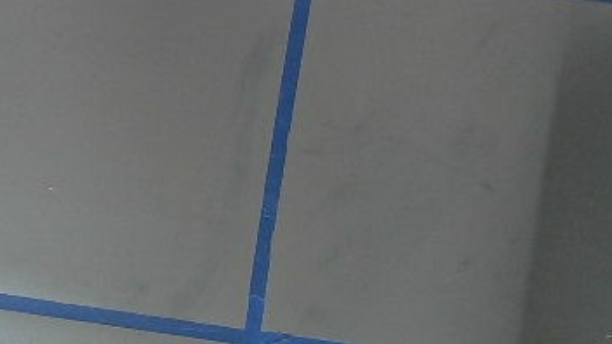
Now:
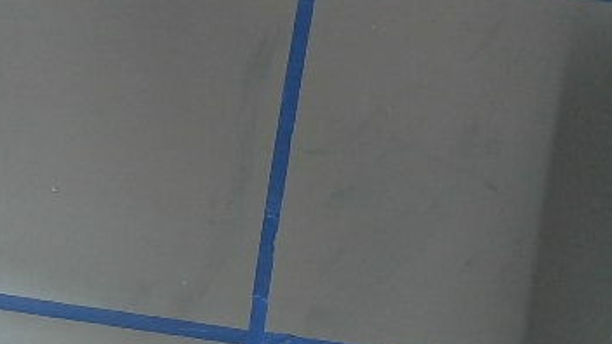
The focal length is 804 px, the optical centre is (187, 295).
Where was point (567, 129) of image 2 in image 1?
[563, 129]
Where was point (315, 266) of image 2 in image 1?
[312, 266]
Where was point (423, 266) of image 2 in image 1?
[419, 266]
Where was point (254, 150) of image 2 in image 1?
[251, 150]
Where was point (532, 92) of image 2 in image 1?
[528, 93]
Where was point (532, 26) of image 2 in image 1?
[528, 27]
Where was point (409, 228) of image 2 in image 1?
[405, 228]
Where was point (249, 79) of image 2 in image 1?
[246, 78]
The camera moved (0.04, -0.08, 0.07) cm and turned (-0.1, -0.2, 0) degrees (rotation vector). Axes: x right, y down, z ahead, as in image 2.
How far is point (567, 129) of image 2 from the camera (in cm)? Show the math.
Same point in image 1: (563, 129)
Lens distortion: small
With the camera's turn undone = (563, 129) rotated by (0.1, 0.2, 0) degrees = (567, 127)
Parallax in y = 127 - 129 = -2 px, too small to triangulate
Estimated depth ≈ 49.5 cm
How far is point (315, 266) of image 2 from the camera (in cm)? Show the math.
Same point in image 1: (312, 266)
Lens distortion: small
With the camera's turn undone = (312, 266) rotated by (0.1, 0.2, 0) degrees = (315, 265)
Parallax in y = 265 - 266 = -1 px, too small to triangulate
Estimated depth ≈ 50.4 cm
